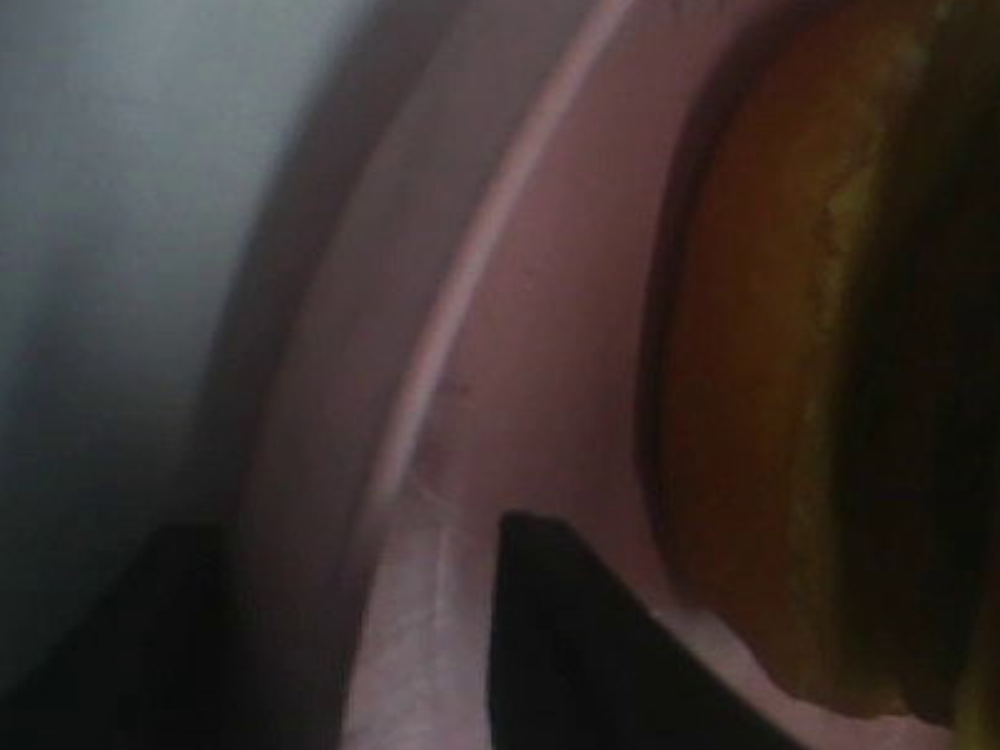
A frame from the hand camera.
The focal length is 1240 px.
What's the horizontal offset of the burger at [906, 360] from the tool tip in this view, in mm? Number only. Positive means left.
-64
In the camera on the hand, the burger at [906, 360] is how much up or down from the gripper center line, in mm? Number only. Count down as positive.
-12
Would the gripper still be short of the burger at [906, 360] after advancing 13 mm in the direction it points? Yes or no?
Yes
